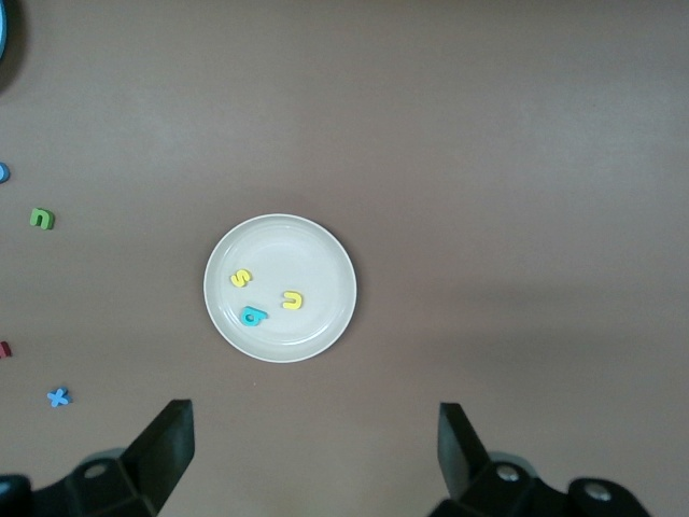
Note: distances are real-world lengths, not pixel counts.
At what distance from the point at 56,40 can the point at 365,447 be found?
677mm

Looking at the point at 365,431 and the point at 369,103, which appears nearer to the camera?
the point at 369,103

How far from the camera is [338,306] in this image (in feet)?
1.83

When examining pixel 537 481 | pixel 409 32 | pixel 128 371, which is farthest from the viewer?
pixel 128 371

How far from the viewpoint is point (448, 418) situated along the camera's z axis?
13.3 centimetres

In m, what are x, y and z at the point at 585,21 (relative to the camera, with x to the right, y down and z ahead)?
(0.294, -0.296, 0.511)

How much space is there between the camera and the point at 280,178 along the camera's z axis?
1.777ft

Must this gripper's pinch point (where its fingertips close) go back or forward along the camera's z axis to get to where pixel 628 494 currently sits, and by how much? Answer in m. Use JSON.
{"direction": "back", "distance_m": 0.068}

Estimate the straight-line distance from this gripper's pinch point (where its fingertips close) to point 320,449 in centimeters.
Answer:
49.5

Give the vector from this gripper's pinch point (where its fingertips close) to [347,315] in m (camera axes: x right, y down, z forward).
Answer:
(0.011, 0.013, 0.391)

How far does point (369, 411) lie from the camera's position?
597mm

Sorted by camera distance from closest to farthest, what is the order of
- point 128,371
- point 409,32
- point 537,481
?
point 537,481 → point 409,32 → point 128,371

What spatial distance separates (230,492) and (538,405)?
18.59 inches

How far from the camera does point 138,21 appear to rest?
0.51 meters

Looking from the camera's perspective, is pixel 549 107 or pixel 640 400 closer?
pixel 549 107

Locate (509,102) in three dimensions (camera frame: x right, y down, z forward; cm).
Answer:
(20.6, -20.0, 52.6)

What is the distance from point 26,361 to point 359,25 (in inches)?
25.31

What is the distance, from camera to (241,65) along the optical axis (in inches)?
20.40

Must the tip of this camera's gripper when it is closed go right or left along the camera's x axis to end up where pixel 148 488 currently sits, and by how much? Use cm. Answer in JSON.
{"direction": "left", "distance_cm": 4.5}

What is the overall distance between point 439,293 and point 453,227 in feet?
0.30

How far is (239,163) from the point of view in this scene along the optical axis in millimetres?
538

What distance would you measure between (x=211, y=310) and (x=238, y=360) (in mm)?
86

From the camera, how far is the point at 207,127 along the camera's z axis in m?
0.53

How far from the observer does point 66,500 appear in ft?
0.32

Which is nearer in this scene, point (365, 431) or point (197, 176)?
point (197, 176)

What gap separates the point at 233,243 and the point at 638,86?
556 millimetres

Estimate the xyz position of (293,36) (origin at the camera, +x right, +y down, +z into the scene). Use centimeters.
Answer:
(-6.7, -27.7, 51.2)
